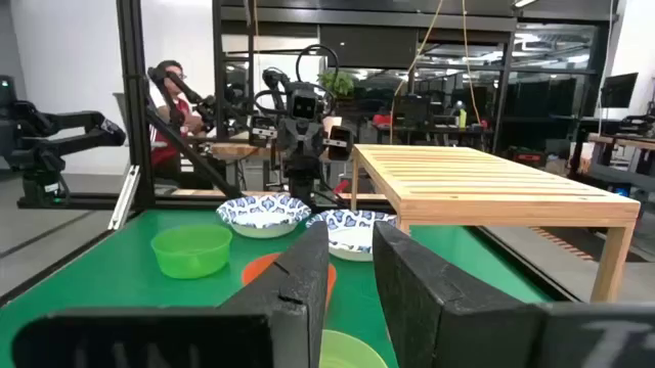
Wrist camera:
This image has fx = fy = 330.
Query: Point (195, 19) or point (354, 195), farther from camera? Return JSON.
Result: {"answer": "point (195, 19)"}
Query: So which is further, point (473, 175) or point (335, 146)? Return JSON.
Result: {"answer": "point (335, 146)"}
Query: distance camera point (470, 122)
Answer in mm. Return JSON.
Result: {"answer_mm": 2136}
Query: What depth would a depth sensor at the camera report for point (537, 86)? Answer in mm. Return JSON.
Result: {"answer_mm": 2166}
